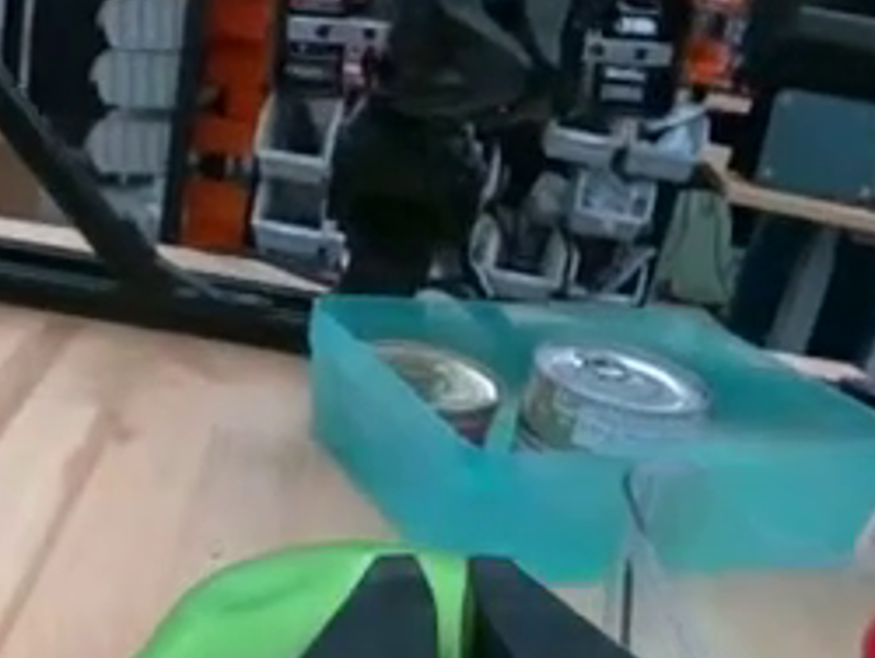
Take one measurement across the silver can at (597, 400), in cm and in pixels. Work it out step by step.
Physical span ≈ 8.4 cm
Edges: (525, 394), (710, 410)
Span in pixels = √((710 − 525)² + (410 − 394)²) = 186 px
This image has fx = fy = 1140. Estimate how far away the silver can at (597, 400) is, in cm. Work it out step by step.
Depth = focal length × physical span ÷ span in pixels = 1140 × 8.4 ÷ 186 = 51.5 cm
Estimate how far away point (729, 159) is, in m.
2.295
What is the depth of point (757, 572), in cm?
52.9
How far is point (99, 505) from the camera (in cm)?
48.7
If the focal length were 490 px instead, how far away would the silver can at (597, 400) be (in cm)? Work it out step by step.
Depth = focal length × physical span ÷ span in pixels = 490 × 8.4 ÷ 186 = 22.1 cm
